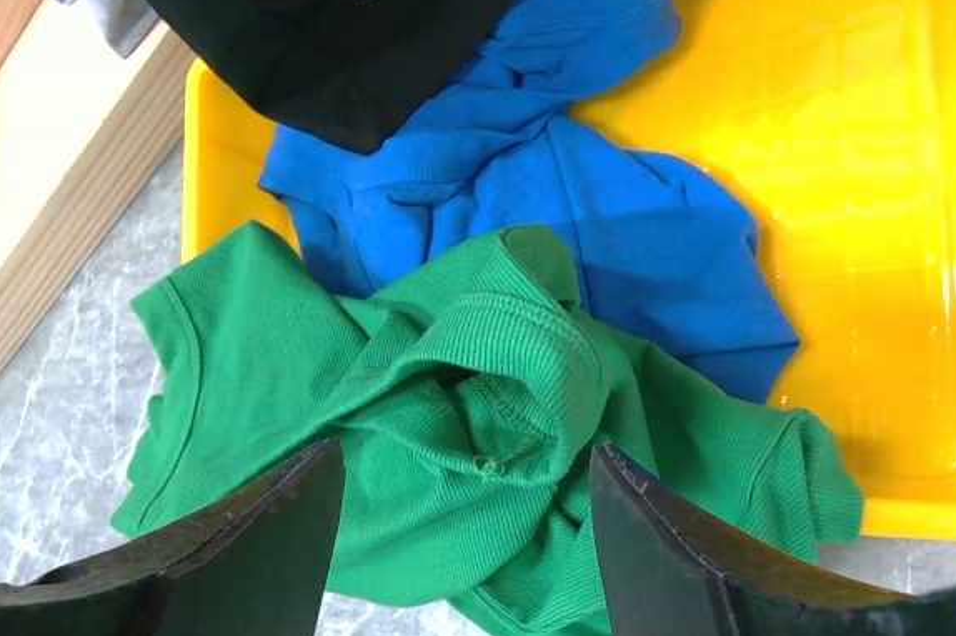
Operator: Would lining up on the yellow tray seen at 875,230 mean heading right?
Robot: yes
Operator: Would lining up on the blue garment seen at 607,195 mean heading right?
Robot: yes
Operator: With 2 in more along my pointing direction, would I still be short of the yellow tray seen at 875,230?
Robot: yes
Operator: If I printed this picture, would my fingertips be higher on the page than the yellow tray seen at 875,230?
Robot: no
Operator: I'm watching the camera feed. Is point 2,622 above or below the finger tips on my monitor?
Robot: below
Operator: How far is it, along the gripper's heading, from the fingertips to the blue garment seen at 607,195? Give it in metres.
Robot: 0.171
